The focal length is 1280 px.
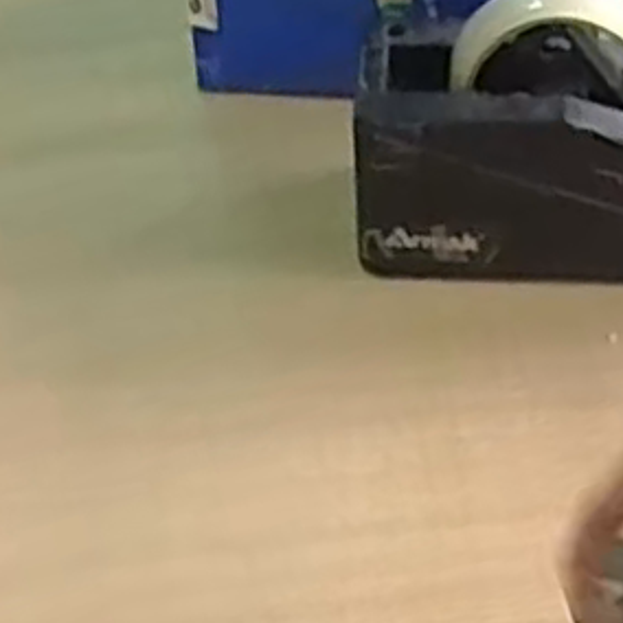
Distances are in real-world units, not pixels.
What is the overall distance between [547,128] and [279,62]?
18.6 cm

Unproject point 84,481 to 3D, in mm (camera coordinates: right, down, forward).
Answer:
(-94, 71, 542)

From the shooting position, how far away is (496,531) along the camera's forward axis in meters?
0.502

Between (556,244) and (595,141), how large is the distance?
0.059 metres

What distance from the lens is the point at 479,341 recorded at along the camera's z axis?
1.892 ft

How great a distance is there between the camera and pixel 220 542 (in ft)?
1.677

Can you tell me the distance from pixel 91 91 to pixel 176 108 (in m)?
0.052

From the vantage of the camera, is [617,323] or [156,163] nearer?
[617,323]

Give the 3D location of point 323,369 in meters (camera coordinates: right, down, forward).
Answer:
(0.006, 0.026, 0.574)

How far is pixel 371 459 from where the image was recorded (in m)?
0.532

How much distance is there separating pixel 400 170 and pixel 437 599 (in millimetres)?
182

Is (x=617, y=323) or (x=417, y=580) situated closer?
(x=417, y=580)

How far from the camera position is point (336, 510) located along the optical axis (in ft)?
1.695

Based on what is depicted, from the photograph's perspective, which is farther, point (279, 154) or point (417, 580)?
point (279, 154)

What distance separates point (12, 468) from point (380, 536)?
0.162 meters

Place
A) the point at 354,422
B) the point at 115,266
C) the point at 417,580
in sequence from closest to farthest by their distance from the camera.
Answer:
the point at 417,580 < the point at 354,422 < the point at 115,266

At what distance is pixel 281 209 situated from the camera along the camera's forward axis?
0.676 meters

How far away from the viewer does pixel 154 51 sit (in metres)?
0.750

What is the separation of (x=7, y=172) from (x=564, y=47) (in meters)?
0.311

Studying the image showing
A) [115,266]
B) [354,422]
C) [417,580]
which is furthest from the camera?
[115,266]

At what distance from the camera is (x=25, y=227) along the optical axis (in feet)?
2.186

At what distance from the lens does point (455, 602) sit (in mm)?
486

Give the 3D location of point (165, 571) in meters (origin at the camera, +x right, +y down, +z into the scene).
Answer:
(-0.056, 0.101, 0.503)
